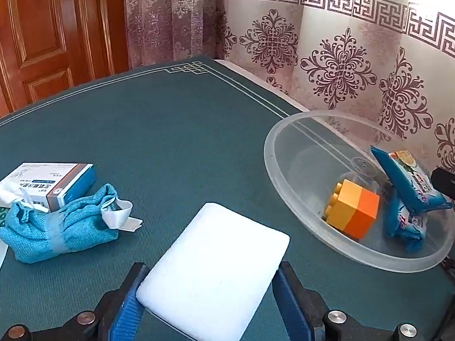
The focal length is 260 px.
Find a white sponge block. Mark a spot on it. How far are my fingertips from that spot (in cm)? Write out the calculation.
Where the fingertips would meet: pixel (213, 267), depth: about 13.1 cm
White sponge block: pixel (208, 285), depth: about 9.7 cm
Forward = object depth - fingertip depth = 9.7 - 13.1 = -3.4 cm
Right of the fingertips: about -0.2 cm
Down from the fingertips: about -0.1 cm
Total distance = sqrt(forward^2 + right^2 + down^2) = sqrt((-3.4)^2 + (-0.2)^2 + (-0.1)^2) = 3.4 cm
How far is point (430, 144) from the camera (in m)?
0.235
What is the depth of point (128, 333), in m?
0.085
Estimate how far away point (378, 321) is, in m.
0.154
